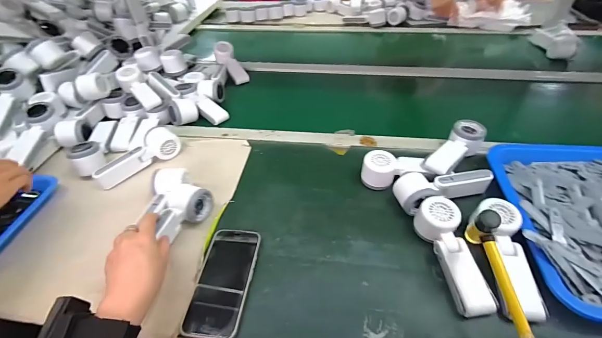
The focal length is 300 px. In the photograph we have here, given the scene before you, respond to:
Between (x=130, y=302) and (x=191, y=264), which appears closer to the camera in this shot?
(x=130, y=302)

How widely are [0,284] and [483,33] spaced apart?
4.966 feet

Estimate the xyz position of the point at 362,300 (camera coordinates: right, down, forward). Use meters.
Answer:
(0.086, 0.183, 0.422)

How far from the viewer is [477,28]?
1143mm

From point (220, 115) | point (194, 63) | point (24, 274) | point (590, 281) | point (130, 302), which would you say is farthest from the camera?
point (194, 63)

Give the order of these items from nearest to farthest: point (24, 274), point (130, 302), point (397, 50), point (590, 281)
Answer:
point (130, 302) → point (590, 281) → point (24, 274) → point (397, 50)

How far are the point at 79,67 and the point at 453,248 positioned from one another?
975 millimetres

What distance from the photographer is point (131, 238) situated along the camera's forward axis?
392 mm

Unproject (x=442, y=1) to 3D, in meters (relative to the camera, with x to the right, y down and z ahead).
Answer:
(0.552, -0.653, 1.183)

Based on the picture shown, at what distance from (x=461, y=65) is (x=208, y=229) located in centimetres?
124.1

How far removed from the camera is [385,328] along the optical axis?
0.395m

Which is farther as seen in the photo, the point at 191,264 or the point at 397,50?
the point at 397,50

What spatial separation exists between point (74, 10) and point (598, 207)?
56.41 inches

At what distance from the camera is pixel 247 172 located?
61.7 centimetres

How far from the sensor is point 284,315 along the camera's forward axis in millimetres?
422

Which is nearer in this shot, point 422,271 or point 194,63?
point 422,271

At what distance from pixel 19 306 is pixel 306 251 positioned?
443mm

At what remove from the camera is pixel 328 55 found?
131.1 cm

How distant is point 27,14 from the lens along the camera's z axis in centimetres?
88.6

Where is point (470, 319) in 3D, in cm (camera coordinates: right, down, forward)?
(22.2, 19.7, 39.9)

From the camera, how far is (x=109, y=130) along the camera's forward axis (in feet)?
2.305

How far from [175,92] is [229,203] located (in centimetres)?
35.9

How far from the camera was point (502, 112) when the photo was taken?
1396 mm
